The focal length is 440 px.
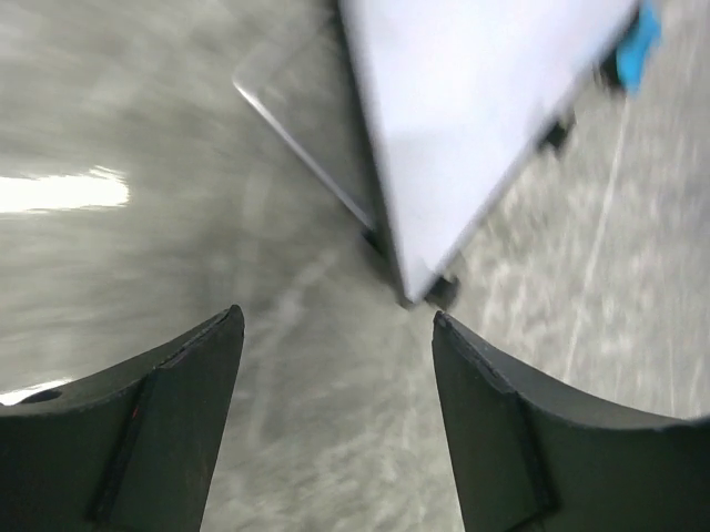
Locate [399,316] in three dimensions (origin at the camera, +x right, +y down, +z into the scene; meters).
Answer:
(0.030, 0.031, 0.284)

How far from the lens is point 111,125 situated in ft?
0.66

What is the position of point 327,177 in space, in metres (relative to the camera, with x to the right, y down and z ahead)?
(-0.015, -0.053, 0.254)

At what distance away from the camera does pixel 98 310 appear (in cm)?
20.5

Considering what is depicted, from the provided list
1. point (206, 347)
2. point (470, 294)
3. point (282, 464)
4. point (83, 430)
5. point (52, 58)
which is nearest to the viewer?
point (83, 430)

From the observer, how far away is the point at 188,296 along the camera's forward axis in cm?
22.3

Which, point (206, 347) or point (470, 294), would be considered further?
point (470, 294)

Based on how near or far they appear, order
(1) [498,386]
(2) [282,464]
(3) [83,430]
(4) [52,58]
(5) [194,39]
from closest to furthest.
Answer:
(3) [83,430] → (1) [498,386] → (4) [52,58] → (5) [194,39] → (2) [282,464]

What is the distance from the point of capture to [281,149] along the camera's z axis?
0.787 feet

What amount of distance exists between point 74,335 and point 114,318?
18 millimetres

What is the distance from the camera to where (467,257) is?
12.07 inches

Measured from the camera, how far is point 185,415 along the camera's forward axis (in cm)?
10.0

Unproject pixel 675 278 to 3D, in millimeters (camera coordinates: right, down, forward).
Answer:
(325, 10, 434)

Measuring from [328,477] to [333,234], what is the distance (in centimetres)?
15.0

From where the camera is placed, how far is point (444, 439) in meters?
0.31

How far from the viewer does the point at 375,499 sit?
0.29 m

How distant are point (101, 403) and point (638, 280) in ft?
1.50

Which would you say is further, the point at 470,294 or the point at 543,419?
the point at 470,294

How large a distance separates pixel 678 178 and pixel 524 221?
0.22m

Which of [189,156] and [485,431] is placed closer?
[485,431]

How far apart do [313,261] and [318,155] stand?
0.06 m

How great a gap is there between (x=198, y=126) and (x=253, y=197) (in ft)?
0.15

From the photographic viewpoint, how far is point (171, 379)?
9.1cm
